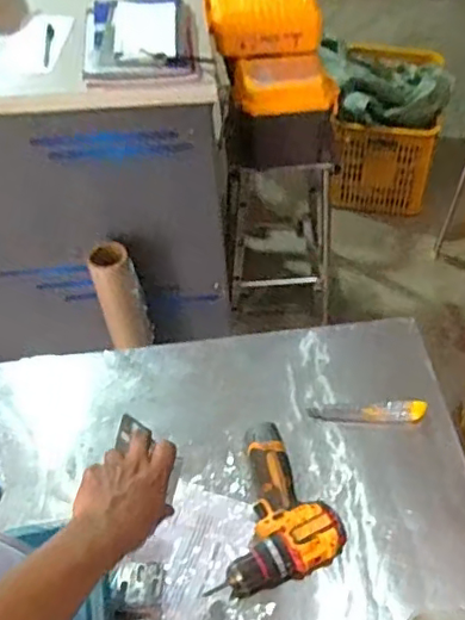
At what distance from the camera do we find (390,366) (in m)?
1.035

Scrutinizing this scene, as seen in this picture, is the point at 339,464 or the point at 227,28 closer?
the point at 339,464

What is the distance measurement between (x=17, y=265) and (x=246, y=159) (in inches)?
24.37

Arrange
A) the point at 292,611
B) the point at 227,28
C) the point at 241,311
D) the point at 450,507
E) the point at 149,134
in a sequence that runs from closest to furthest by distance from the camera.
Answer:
the point at 292,611
the point at 450,507
the point at 149,134
the point at 227,28
the point at 241,311

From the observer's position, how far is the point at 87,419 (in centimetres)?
100.1

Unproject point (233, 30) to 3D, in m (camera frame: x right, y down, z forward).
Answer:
(0.012, -0.608, 1.667)

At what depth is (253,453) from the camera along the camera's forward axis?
886 mm

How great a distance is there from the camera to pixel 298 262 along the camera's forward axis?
2.302 metres

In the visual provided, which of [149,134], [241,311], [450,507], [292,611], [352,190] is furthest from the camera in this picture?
[352,190]

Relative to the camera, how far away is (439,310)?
84.91 inches

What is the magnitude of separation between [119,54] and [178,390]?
71.0cm

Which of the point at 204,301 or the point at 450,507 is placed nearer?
the point at 450,507

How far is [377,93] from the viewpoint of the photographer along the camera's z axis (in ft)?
7.311

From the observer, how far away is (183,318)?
1.661m

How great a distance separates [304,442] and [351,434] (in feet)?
0.230

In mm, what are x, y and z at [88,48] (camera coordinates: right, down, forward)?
(-274, -499, 1499)

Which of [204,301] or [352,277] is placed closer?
[204,301]

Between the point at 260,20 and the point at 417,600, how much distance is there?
135.1cm

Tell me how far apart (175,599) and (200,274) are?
0.954 meters

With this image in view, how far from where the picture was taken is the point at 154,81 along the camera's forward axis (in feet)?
4.655

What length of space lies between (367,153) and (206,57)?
39.26 inches

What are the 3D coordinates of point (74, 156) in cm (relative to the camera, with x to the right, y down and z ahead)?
(-32.1, -30.4, 153.6)

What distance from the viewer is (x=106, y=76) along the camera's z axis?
1.423 meters
